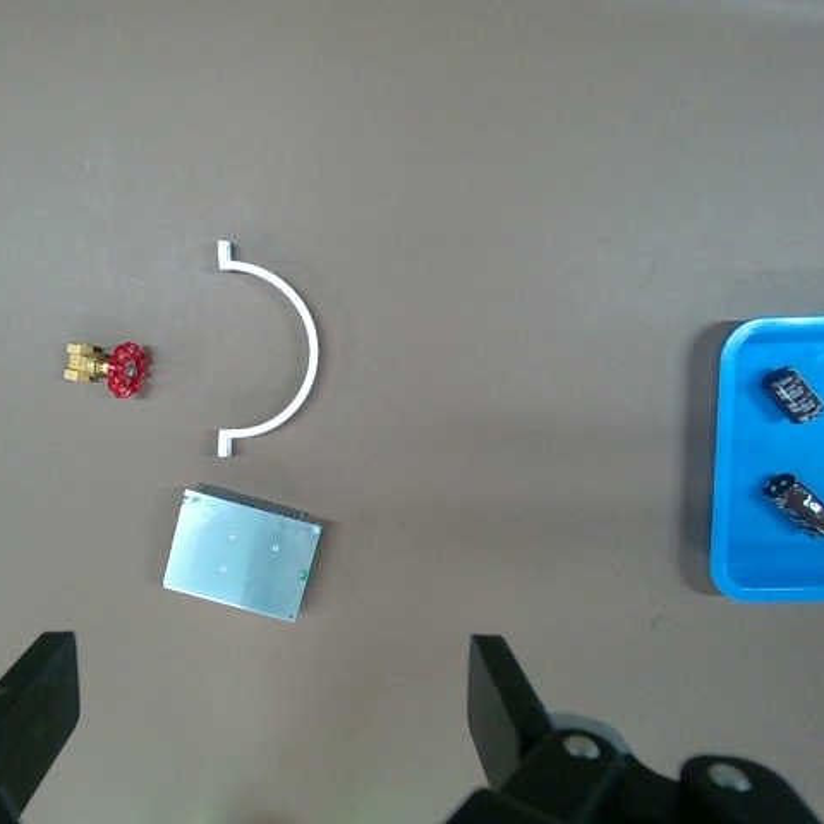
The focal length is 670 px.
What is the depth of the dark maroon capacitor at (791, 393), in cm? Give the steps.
Physical size ≈ 5.6 cm
Opposite edges: (774, 371), (812, 419)
Apparent size = √((812 - 774)² + (419 - 371)²) = 61 px
Distance = focal length · physical size / apparent size = 670 · 5.6 / 61 = 61.5 cm
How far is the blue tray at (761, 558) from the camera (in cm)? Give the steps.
Physical size ≈ 25.9 cm
Opposite edges: (784, 318), (784, 599)
Apparent size = 599 - 318 = 281 px
Distance = focal length · physical size / apparent size = 670 · 25.9 / 281 = 61.8 cm
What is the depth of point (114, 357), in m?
0.595
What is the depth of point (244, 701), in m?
0.674
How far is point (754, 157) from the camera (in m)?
0.595
